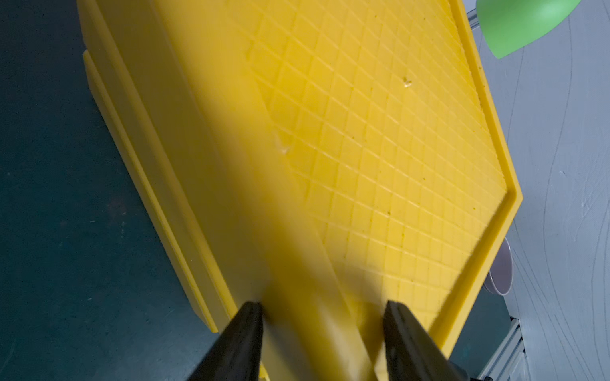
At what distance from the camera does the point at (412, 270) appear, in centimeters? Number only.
9.8
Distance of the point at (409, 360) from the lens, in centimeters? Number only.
7.2
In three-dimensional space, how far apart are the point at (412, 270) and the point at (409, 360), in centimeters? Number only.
3.2
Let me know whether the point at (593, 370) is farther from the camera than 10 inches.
yep
